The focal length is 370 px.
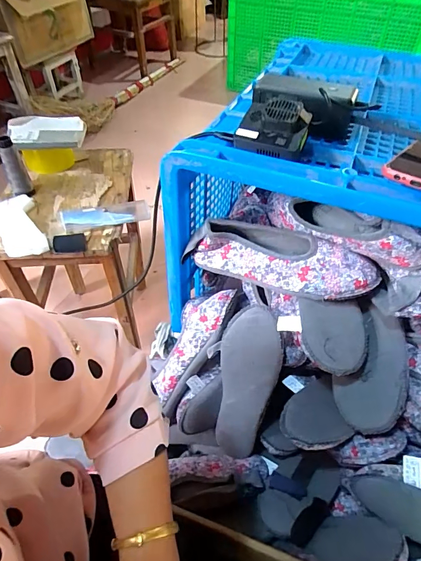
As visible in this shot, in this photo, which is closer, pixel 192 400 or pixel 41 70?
pixel 192 400

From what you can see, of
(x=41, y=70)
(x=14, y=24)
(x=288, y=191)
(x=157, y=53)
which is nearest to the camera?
(x=288, y=191)

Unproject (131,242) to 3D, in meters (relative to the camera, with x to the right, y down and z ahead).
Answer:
(-0.202, -0.097, 0.956)

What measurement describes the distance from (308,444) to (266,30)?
2013 millimetres

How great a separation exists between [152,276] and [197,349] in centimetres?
66.5

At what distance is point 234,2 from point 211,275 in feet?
5.627

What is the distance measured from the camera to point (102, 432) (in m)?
0.313

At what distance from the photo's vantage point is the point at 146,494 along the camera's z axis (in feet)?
0.966

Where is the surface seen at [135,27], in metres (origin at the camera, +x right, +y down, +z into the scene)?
(-0.408, -1.370, 2.026)

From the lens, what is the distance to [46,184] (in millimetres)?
755

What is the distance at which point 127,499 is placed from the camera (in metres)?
0.291

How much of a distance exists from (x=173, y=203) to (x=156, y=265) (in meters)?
0.722

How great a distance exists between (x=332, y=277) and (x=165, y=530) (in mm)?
334

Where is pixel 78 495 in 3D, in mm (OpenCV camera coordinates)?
(-149, 243, 423)

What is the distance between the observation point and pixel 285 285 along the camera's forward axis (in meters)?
0.497

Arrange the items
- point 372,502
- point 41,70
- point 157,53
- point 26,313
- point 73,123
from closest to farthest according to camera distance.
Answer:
1. point 26,313
2. point 372,502
3. point 73,123
4. point 41,70
5. point 157,53

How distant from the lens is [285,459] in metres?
0.618

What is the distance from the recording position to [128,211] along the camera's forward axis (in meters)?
0.676

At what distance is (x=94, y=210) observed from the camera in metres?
0.655

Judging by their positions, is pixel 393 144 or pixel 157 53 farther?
pixel 157 53

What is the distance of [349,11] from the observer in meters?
1.712

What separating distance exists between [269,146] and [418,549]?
60.9cm

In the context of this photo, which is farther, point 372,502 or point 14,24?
point 14,24
